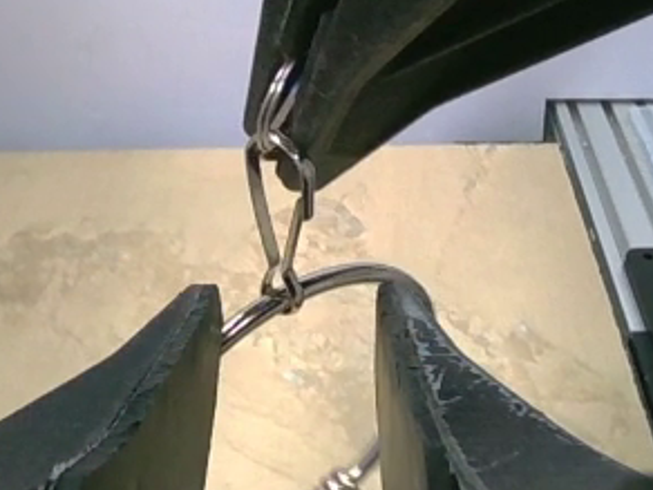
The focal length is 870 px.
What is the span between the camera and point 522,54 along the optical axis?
141mm

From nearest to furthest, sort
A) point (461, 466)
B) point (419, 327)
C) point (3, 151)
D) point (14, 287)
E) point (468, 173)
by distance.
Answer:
point (461, 466) → point (419, 327) → point (14, 287) → point (468, 173) → point (3, 151)

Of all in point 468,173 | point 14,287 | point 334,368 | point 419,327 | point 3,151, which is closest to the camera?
point 419,327

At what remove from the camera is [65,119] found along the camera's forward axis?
30.91 inches

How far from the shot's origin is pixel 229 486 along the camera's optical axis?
0.490m

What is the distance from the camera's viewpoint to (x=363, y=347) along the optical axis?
560 mm

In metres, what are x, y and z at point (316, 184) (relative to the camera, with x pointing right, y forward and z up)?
(-0.002, 0.158, 0.011)

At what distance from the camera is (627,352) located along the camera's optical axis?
54.9cm

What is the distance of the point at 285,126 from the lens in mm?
144

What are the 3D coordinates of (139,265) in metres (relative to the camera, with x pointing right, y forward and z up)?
(-0.133, 0.629, -0.013)

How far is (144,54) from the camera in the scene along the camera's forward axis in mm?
741

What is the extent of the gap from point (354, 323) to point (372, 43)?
0.471m

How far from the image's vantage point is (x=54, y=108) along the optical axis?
2.555 feet

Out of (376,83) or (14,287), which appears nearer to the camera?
(376,83)

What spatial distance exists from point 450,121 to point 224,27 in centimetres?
21.5

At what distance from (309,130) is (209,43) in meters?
0.622

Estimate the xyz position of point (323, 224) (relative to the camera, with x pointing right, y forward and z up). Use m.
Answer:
(-0.002, 0.654, 0.016)

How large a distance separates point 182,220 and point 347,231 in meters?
0.127

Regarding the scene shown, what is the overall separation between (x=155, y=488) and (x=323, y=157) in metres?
0.069

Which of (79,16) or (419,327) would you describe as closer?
(419,327)

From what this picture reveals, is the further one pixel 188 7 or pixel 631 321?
pixel 188 7

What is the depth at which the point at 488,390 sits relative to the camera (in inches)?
3.89

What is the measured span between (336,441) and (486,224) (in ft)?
0.716
